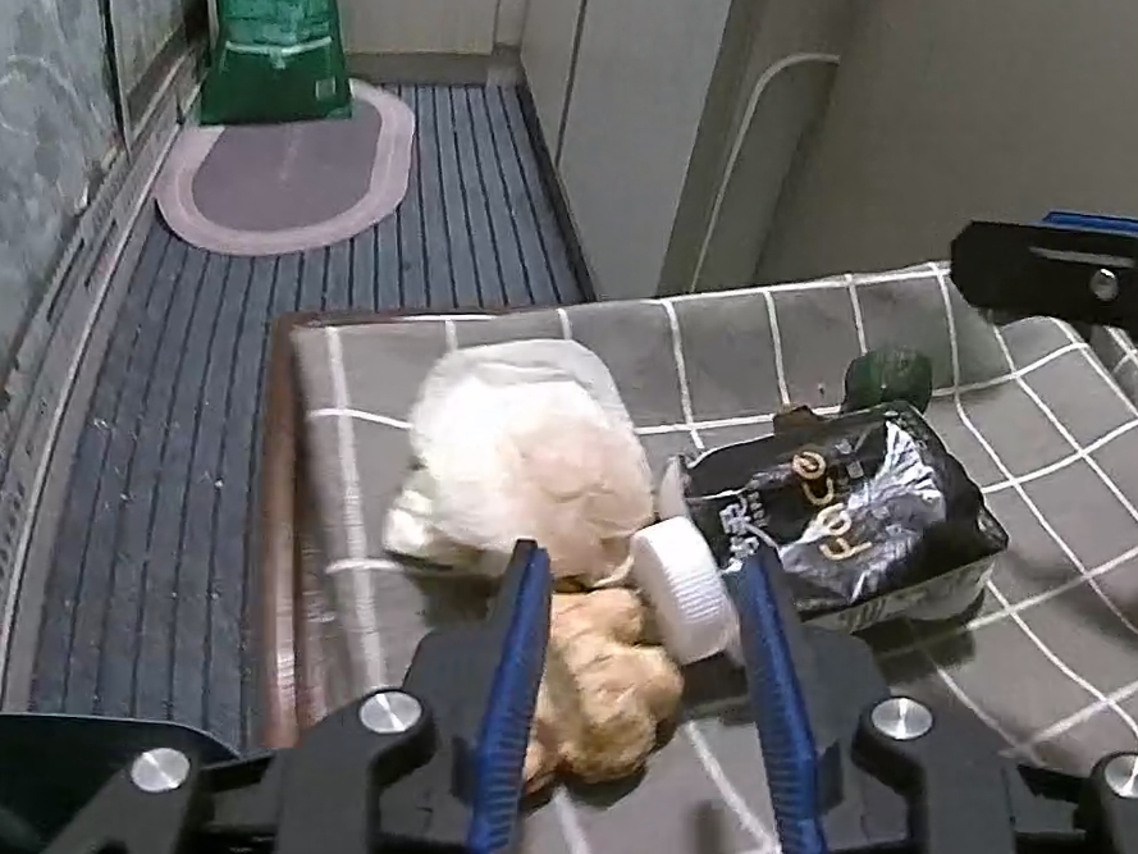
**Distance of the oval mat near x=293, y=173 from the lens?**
approximately 1.072 metres

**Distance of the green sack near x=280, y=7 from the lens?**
approximately 1.070 metres

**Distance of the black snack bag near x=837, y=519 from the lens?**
approximately 0.174 metres

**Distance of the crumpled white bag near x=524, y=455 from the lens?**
approximately 0.168 metres

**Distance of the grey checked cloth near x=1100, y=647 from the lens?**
approximately 0.178 metres

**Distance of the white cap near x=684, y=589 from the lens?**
approximately 0.150 metres

